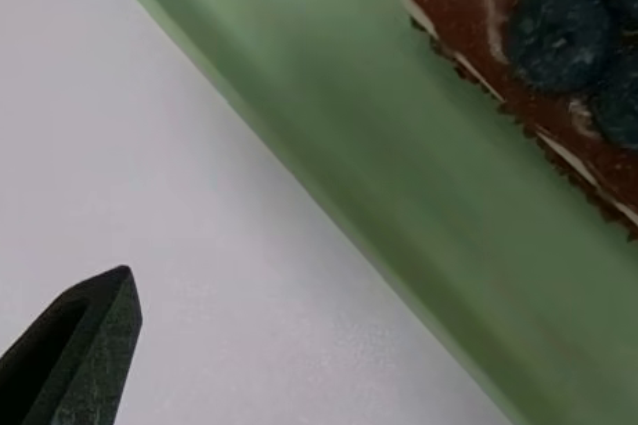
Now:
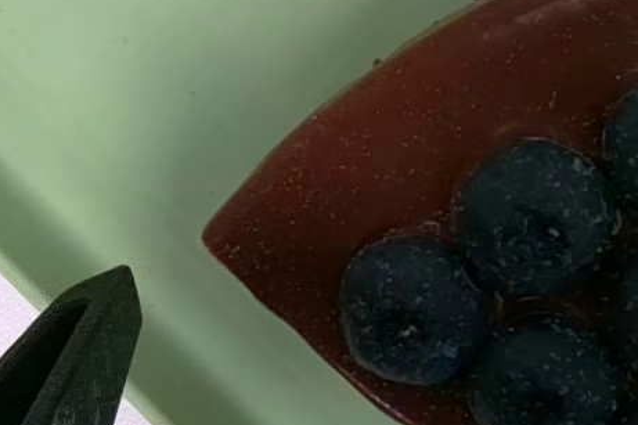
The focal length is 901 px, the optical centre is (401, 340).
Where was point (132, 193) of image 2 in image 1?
[297, 18]
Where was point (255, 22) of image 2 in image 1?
out of view
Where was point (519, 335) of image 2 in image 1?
[636, 48]
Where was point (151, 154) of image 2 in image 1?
out of view
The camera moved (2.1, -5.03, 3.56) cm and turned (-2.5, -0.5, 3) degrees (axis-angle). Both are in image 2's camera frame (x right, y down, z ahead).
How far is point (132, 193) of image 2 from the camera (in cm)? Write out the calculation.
In image 1: (297, 18)
Lens distortion: small
With the camera's turn undone = (297, 18) rotated by (2.5, 0.5, -3) degrees = (285, -21)
Parallax in y = -21 − 193 = -214 px
Pixels from centre = -21 − 340 = -361 px
Depth = (focal length × move down − pixels from centre × move ahead) ÷ parallax = (901 × (-5.03) − (-361) × 3.56) ÷ (-214) = (-4532.03 − (-1285.16)) ÷ (-214) = -3246.87 ÷ (-214) = 15.2 cm
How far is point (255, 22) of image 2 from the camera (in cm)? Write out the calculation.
In image 1: out of view, so can't triangulate
Depth by eye ≈ 14.1 cm
